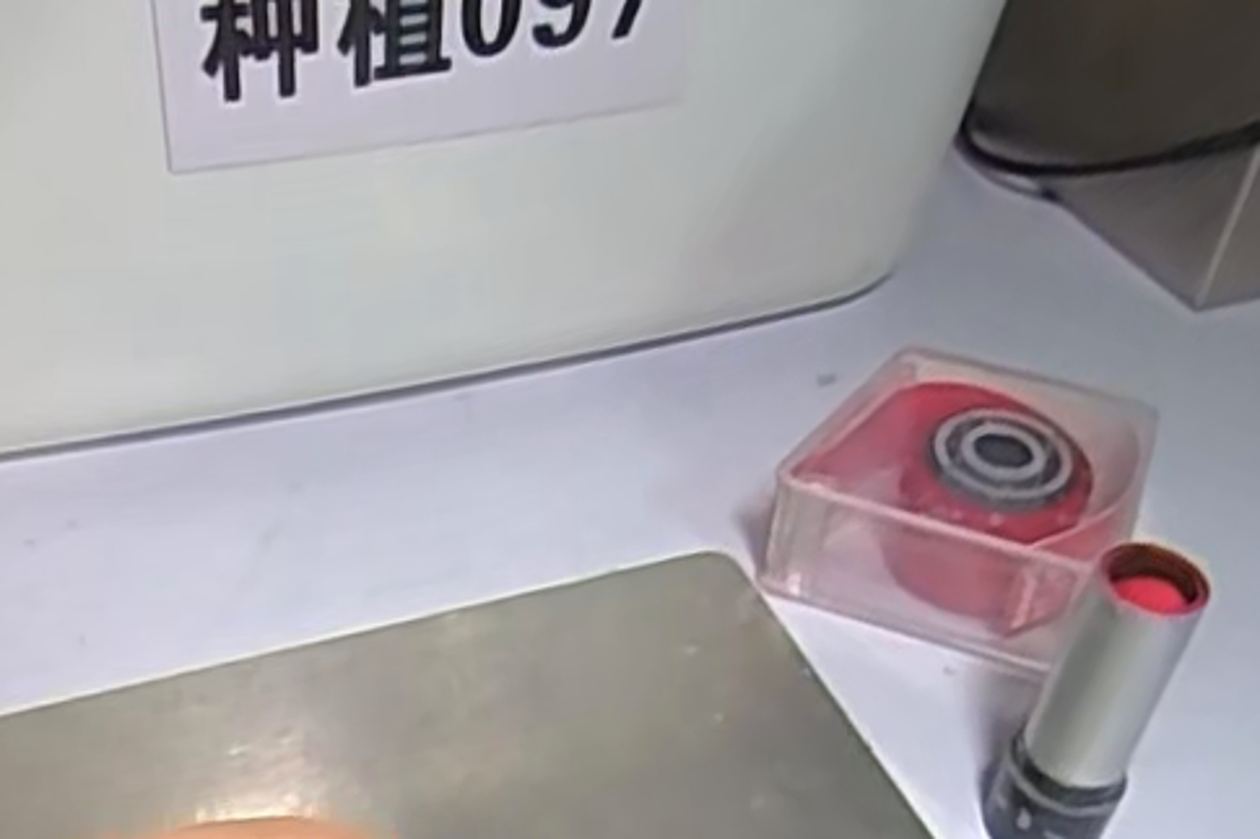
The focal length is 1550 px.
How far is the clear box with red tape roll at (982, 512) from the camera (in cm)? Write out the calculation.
Opposite edges: (797, 447), (1121, 543)
Actual size ≈ 6.7 cm
Apparent size = √((1121 − 797)² + (543 − 447)²) = 338 px
Depth = focal length × actual size ÷ apparent size = 1550 × 6.7 ÷ 338 = 30.7 cm
